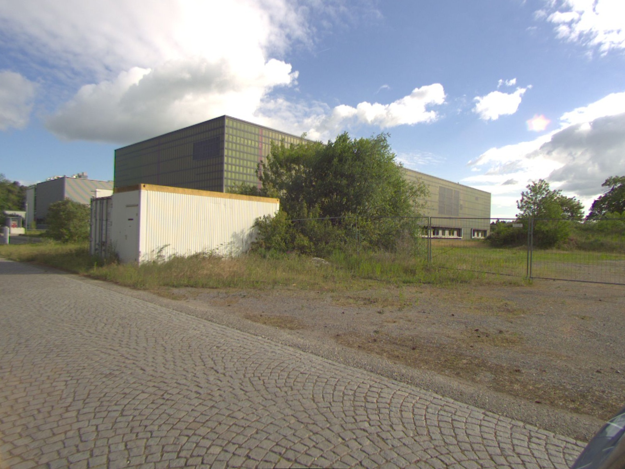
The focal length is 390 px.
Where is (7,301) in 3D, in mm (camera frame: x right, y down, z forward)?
(-5859, 1232, 7375)

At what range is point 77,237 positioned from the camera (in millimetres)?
26574

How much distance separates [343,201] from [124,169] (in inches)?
1297

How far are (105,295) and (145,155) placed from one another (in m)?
36.6

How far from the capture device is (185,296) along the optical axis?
8390mm

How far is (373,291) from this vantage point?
9560 millimetres

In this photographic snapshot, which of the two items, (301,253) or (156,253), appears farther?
(301,253)

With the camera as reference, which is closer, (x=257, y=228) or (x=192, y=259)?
(x=192, y=259)

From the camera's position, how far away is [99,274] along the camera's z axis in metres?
11.0

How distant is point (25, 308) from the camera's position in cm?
677

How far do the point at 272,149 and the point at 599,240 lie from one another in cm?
4067

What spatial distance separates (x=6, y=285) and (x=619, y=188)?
3662 inches

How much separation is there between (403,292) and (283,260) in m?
6.10

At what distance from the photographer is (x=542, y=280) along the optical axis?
12446 mm

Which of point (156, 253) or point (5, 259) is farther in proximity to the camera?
point (5, 259)

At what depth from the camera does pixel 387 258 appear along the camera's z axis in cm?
1549

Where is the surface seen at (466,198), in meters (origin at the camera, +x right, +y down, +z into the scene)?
(24.80, -5.61, 62.88)

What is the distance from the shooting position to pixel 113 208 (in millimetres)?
13966

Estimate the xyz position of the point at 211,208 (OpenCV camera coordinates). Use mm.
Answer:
(-3790, -935, 14425)

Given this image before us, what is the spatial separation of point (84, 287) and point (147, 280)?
1447 millimetres

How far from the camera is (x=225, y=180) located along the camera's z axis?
3160cm

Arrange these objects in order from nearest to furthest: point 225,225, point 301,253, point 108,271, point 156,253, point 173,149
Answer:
point 108,271, point 156,253, point 225,225, point 301,253, point 173,149

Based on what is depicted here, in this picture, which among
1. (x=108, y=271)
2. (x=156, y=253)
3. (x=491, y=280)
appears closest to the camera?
(x=108, y=271)
